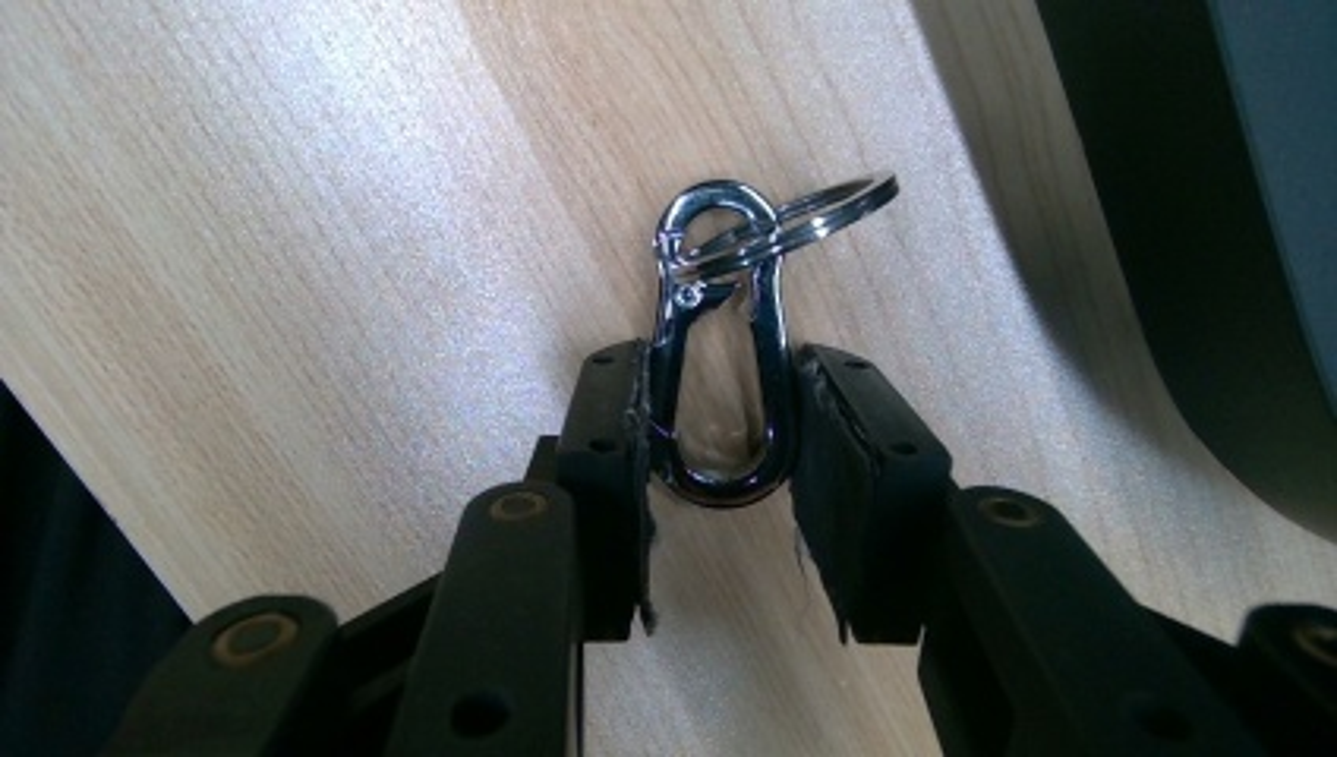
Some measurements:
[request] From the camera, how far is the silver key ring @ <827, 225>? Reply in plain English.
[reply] It's roughly 95 mm from the lens.
